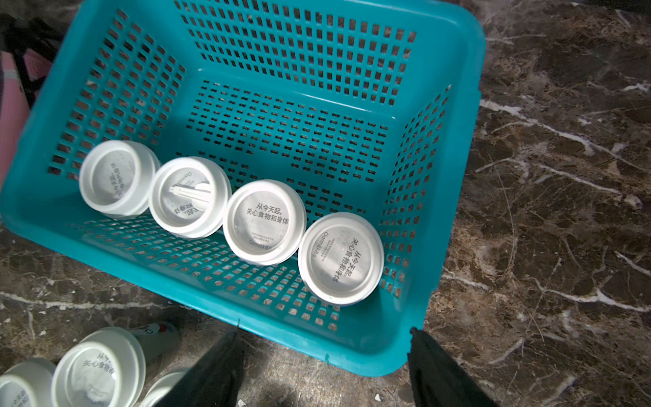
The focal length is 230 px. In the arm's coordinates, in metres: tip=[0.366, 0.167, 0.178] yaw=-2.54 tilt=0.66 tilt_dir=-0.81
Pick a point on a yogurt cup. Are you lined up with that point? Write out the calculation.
Yogurt cup: at (340, 250)
Where the gripper would land if lowered straight down: (336, 299)
Error right in the image ≈ 0.003 m
Error up in the image ≈ 0.036 m
Image right, in the arm's axes = (cos(yaw), sin(yaw)) = (cos(-2.54), sin(-2.54)) = (-0.824, -0.566)
Image up, in the arm's axes = (-sin(yaw), cos(yaw)) = (0.566, -0.824)
Move = error right × image right + error up × image up = 0.003 × (-0.824, -0.566) + 0.036 × (0.566, -0.824) = (0.018, -0.031) m
Target = tip + move = (0.366, 0.167) + (0.018, -0.031) = (0.384, 0.136) m
Distance to move = √(0.018² + (-0.031)²) = 0.036 m
Lined up (within 0.02 m)? 0.036 ≥ 0.02, so no
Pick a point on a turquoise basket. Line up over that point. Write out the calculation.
Turquoise basket: at (326, 96)
Where the gripper would land if lowered straight down: (336, 299)
Error right in the image ≈ -0.017 m
Error up in the image ≈ 0.209 m
Image right, in the arm's axes = (cos(yaw), sin(yaw)) = (cos(-2.54), sin(-2.54)) = (-0.824, -0.566)
Image up, in the arm's axes = (-sin(yaw), cos(yaw)) = (0.566, -0.824)
Move = error right × image right + error up × image up = -0.017 × (-0.824, -0.566) + 0.209 × (0.566, -0.824) = (0.132, -0.163) m
Target = tip + move = (0.366, 0.167) + (0.132, -0.163) = (0.498, 0.004) m
Distance to move = √(0.132² + (-0.163)²) = 0.210 m
Lined up already (within 0.02 m)? 0.210 ≥ 0.02, so no
